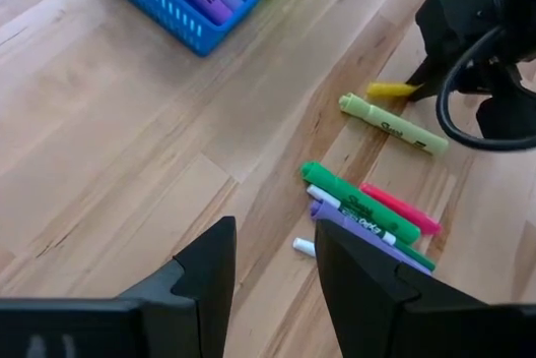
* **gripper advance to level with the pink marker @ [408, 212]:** 180 millimetres
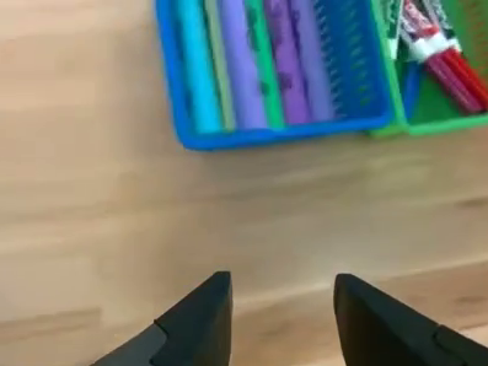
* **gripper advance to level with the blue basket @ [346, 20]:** 159 millimetres
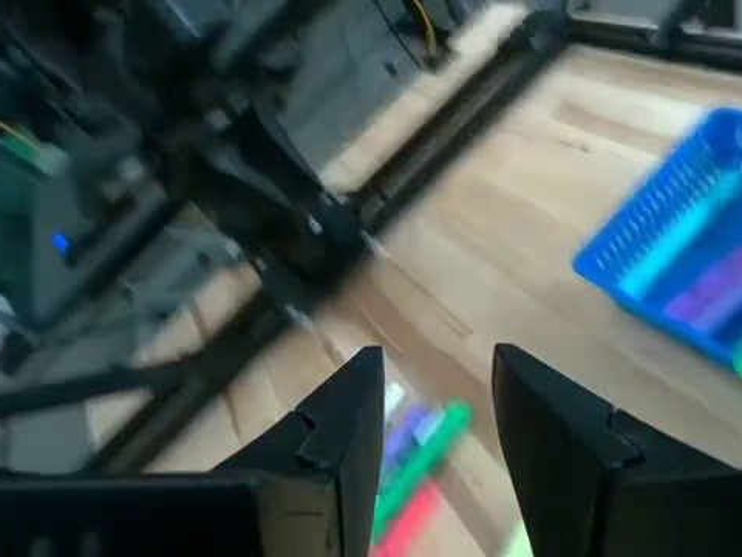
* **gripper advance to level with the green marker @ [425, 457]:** 201 millimetres
